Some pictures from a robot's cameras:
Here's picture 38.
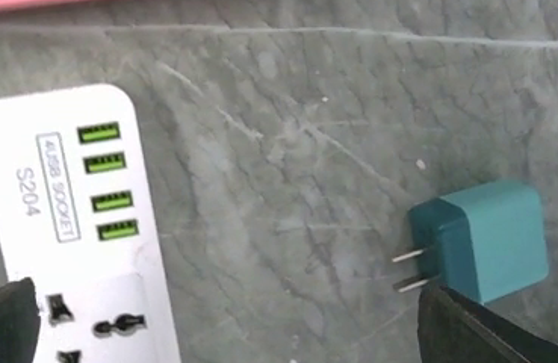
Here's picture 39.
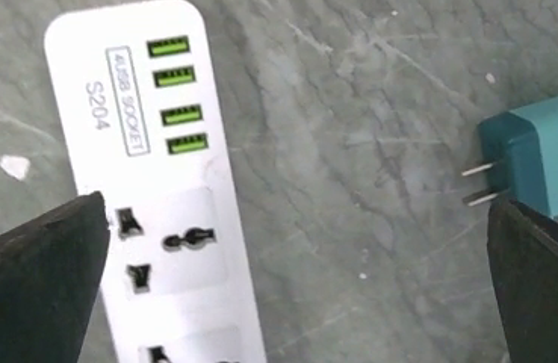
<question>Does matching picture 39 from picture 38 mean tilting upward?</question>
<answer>no</answer>
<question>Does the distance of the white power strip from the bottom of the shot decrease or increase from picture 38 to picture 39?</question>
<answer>increase</answer>
